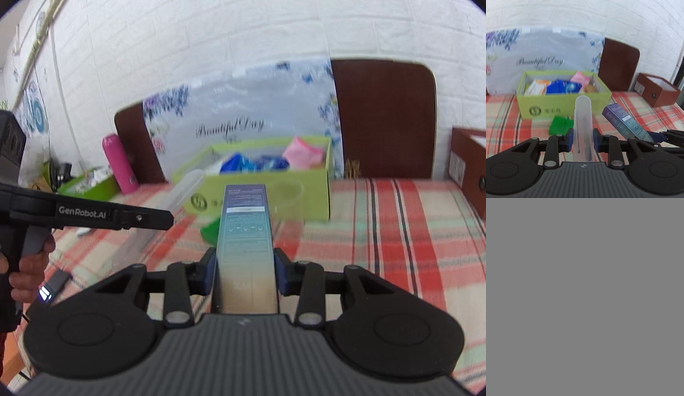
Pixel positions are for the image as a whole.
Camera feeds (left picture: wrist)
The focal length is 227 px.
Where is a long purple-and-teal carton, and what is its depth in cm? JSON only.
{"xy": [245, 231], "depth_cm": 14.1}
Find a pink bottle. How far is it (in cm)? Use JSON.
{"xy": [119, 165], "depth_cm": 61.8}
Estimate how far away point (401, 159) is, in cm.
37.2
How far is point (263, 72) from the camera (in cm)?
39.9
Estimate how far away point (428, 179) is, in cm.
36.1
